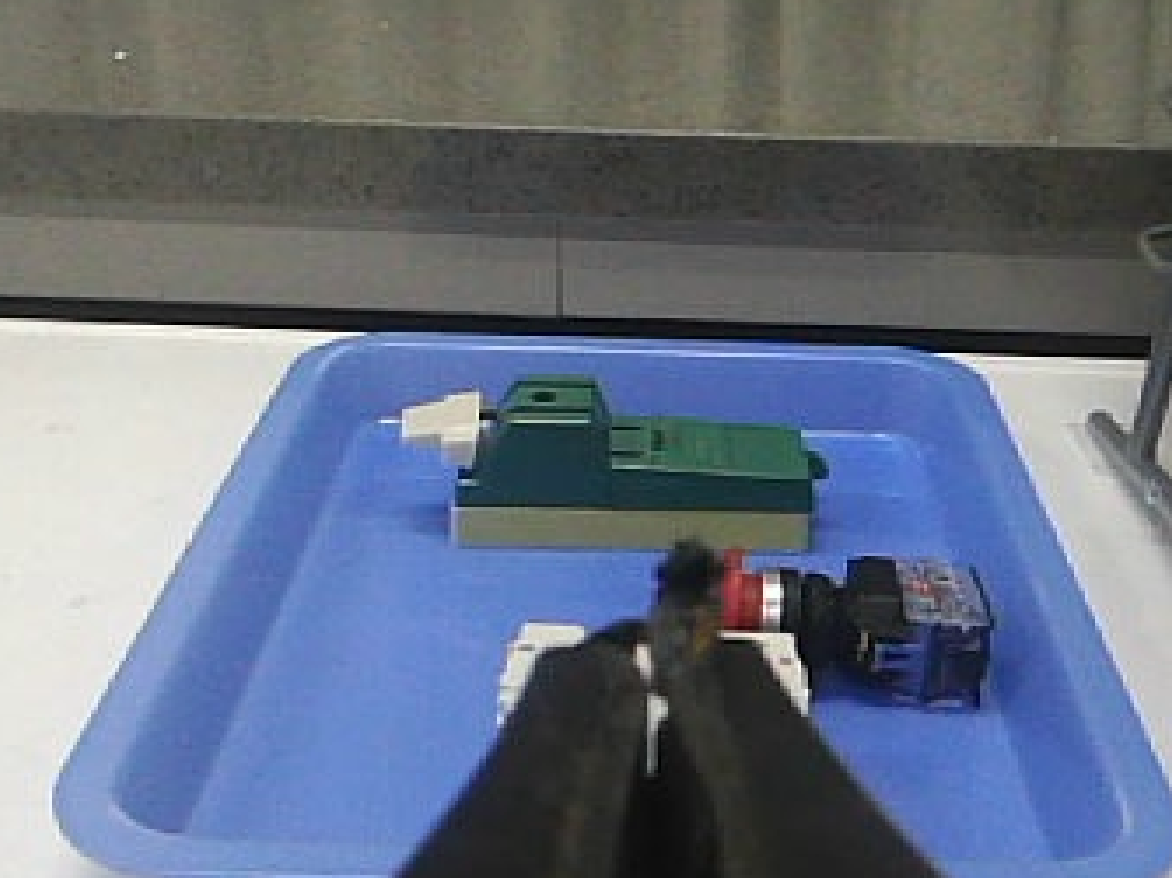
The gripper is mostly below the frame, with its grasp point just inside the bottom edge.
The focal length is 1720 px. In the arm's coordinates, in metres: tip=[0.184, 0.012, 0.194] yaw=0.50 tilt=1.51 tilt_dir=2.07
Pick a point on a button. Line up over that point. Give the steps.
Button: pixel (851, 620)
Spot straight below the gripper: below the picture
Offset right in the picture ≈ 0.073 m
Offset up in the picture ≈ 0.316 m
Picture right, in the arm's axes = (cos(yaw), sin(yaw)) = (cos(0.50), sin(0.50)) = (0.878, 0.479)
Picture up, in the arm's axes = (-sin(yaw), cos(yaw)) = (-0.479, 0.878)
Move = offset right · picture right + offset up · picture up = 0.073 · (0.878, 0.479) + 0.316 · (-0.479, 0.878) = (-0.087, 0.312) m
New position = tip + move = (0.184, 0.012) + (-0.087, 0.312) = (0.097, 0.324) m
Distance to move = √((-0.087)² + 0.312²) = 0.324 m
Lined up before the move (within 0.02 m)? 0.324 ≥ 0.02, so no
